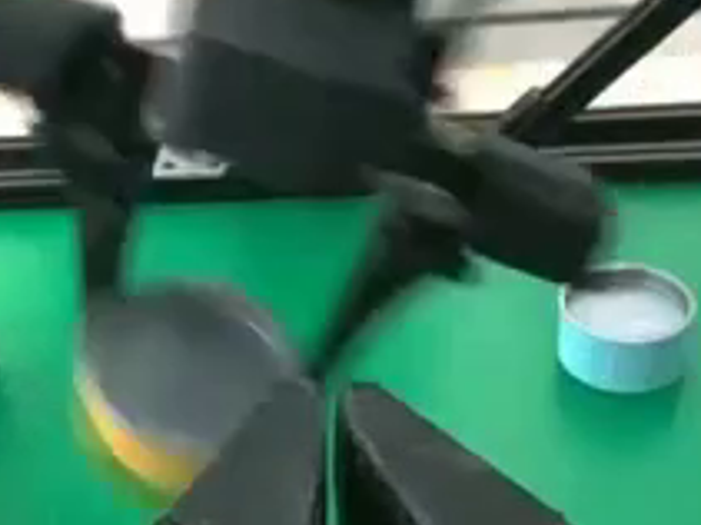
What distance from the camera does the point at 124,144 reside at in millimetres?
295

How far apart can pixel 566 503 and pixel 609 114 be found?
1.078 ft

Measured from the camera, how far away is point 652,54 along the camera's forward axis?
2.690ft

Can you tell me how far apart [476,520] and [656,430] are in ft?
1.531

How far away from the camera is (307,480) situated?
0.268 ft

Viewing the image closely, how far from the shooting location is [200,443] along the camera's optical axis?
0.927 ft

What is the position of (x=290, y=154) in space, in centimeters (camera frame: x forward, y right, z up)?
(23.4, -1.4, 2.4)

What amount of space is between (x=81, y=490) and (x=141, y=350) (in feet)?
0.748

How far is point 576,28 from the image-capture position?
2994mm

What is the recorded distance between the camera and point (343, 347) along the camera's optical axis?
1.017ft

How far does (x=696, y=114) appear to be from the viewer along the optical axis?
0.727 metres

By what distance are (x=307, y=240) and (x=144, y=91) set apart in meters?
0.367

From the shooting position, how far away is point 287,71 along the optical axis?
0.226m

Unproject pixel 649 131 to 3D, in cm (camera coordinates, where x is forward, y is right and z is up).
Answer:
(72.1, 19.1, 8.6)

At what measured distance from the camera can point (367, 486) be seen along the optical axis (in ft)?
0.285

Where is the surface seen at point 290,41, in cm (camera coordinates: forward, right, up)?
(22.8, -1.3, 4.7)

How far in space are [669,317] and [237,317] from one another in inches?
11.57

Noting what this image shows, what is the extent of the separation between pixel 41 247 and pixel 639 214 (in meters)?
0.367
